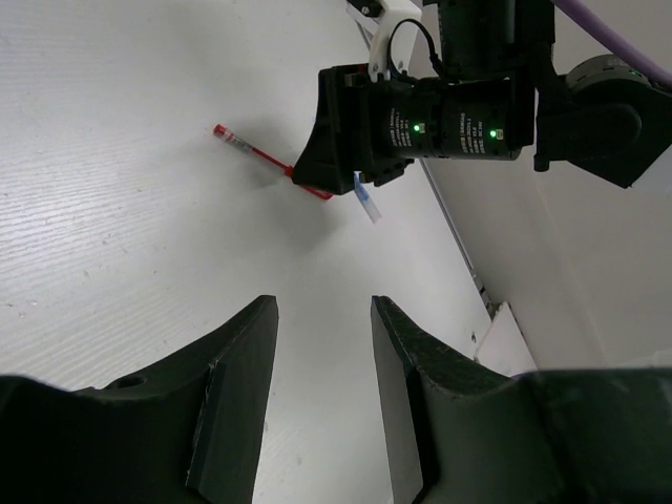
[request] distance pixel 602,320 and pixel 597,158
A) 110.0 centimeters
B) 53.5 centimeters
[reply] B
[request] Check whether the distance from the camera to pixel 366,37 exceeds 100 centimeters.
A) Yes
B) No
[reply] B
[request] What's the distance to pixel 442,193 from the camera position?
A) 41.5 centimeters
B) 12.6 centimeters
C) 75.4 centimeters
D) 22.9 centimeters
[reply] C
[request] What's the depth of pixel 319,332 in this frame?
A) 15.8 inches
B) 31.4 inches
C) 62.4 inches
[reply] A
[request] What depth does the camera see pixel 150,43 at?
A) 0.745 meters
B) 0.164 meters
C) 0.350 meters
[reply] C
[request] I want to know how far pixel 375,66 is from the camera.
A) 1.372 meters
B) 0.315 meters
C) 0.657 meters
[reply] B
